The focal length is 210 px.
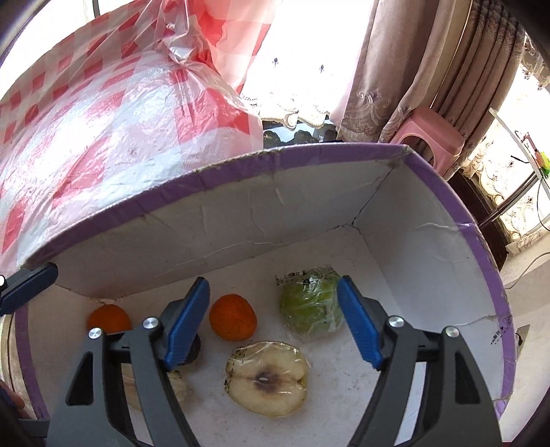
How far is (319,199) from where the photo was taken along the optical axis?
0.518 feet

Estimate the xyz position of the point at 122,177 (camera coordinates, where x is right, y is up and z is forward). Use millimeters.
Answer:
(-90, 29, 100)

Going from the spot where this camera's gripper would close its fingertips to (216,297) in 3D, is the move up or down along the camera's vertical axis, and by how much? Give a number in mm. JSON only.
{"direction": "down", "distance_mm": 27}

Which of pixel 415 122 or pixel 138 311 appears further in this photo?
pixel 415 122

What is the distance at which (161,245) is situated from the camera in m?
0.128

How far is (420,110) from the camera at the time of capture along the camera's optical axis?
0.659 meters

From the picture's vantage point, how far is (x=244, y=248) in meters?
0.179

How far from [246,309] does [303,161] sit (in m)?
0.112

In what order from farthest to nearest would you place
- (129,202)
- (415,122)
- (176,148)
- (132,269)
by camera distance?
1. (415,122)
2. (132,269)
3. (176,148)
4. (129,202)

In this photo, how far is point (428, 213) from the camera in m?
0.132

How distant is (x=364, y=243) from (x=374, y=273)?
3.4 cm

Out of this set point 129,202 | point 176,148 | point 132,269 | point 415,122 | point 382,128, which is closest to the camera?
point 129,202

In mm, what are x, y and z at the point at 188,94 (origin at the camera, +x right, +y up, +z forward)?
(-72, 111, 143)

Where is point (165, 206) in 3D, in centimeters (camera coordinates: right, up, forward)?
(-5.8, 1.1, 10.3)

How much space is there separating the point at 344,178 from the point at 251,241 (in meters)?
0.089

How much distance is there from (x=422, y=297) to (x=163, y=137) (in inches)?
9.75

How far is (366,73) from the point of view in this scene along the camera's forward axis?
63.1 cm

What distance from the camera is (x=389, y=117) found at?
29.48 inches

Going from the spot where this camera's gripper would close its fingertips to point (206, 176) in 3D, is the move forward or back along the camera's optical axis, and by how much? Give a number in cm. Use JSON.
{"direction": "back", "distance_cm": 2.6}

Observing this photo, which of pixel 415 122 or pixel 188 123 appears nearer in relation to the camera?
pixel 188 123

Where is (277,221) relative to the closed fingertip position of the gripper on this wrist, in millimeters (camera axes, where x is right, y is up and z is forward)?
(1, 40, 34)

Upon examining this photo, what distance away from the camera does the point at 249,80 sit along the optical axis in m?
0.779

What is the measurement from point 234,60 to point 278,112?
781 millimetres

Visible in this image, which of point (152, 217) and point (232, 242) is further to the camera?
point (232, 242)

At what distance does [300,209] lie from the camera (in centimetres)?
16.0

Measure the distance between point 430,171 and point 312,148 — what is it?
0.292 ft

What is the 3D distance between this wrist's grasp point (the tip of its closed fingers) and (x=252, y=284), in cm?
6.4
